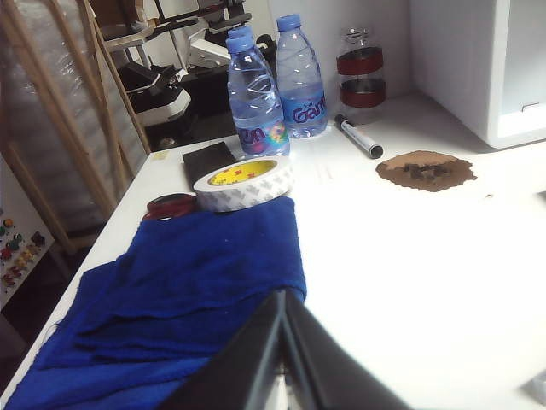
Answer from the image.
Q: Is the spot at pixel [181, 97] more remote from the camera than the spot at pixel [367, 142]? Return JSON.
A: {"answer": true}
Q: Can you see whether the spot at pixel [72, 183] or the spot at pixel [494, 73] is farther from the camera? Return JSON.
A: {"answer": "spot at pixel [72, 183]"}
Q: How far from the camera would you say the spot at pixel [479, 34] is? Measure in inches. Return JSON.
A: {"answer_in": 14.9}
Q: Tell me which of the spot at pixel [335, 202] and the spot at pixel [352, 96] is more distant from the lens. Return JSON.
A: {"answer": "spot at pixel [352, 96]"}
